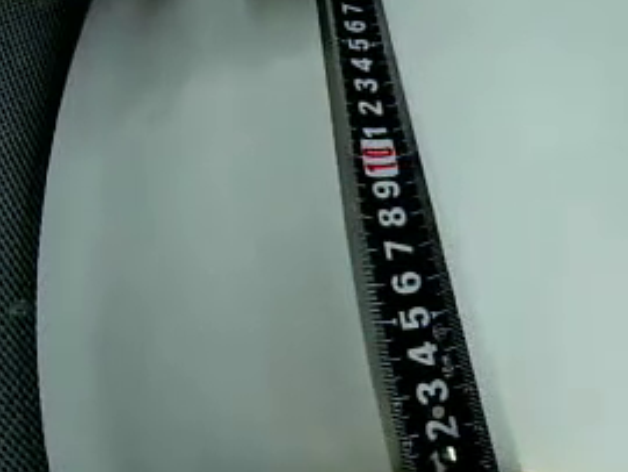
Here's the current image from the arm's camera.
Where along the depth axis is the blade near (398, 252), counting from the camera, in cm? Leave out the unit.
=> 12.8
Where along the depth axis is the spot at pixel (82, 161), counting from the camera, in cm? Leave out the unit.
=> 19.3
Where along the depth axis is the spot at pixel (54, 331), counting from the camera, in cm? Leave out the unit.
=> 17.2
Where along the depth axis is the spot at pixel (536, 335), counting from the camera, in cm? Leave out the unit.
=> 12.7
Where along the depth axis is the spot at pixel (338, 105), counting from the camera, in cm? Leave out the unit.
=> 15.7
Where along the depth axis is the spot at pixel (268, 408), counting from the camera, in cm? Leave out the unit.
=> 14.2
